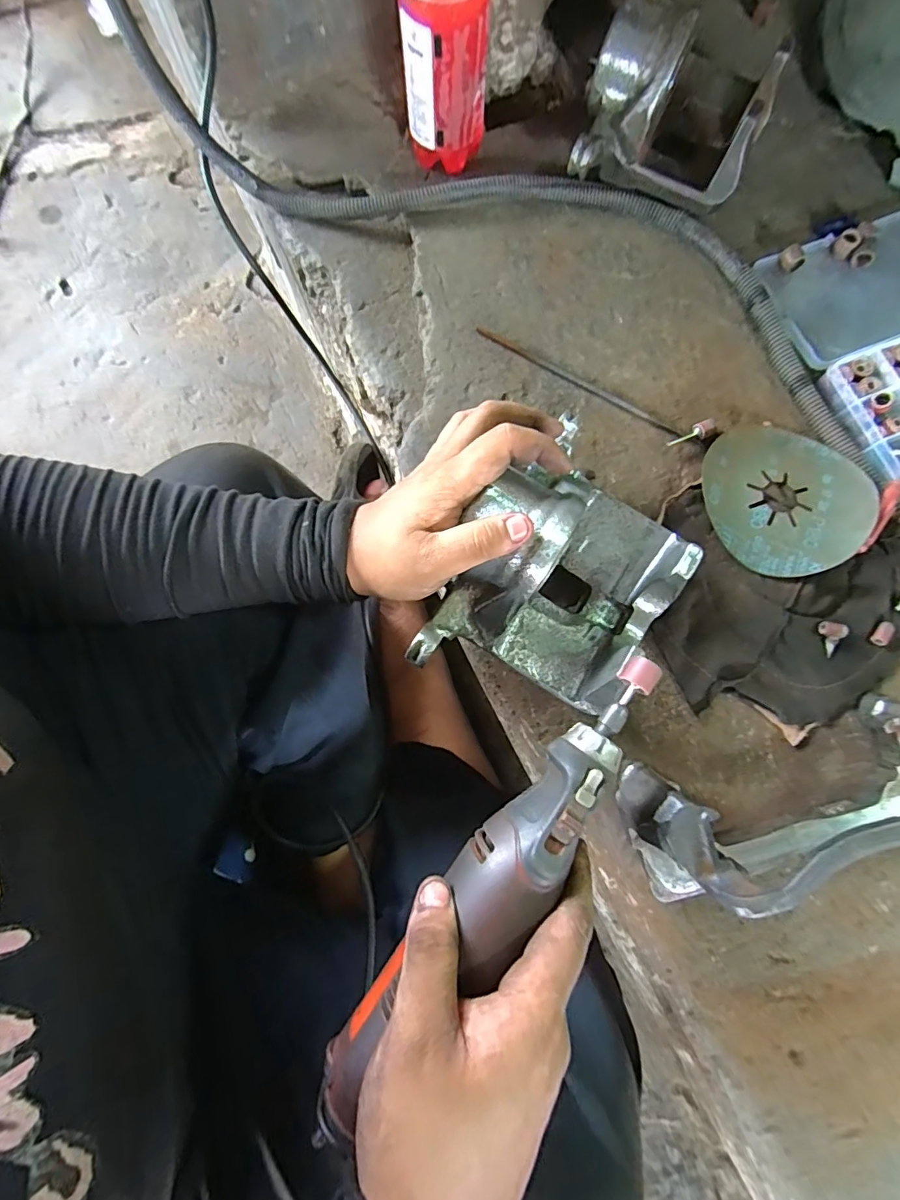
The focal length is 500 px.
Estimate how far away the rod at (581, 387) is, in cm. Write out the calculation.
Endpoints: (476, 329), (680, 435)
Real size: about 16.5 cm
Size in the image = sqrt((680 - 476)^2 + (435 - 329)^2) = 230 px
Distance = focal length * real size / size in the image = 500 * 16.5 / 230 = 35.9 cm
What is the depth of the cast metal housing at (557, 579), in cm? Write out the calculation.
Endpoints: (408, 659), (702, 551)
Real size: about 17.8 cm
Size in the image = sqrt((702 - 408)^2 + (659 - 551)^2) = 313 px
Distance = focal length * real size / size in the image = 500 * 17.8 / 313 = 28.4 cm
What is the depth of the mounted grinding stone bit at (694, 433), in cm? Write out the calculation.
Endpoints: (667, 446), (716, 425)
Real size: about 3.7 cm
Size in the image = sqrt((716 - 667)^2 + (446 - 425)^2) = 53 px
Distance = focal length * real size / size in the image = 500 * 3.7 / 53 = 34.9 cm
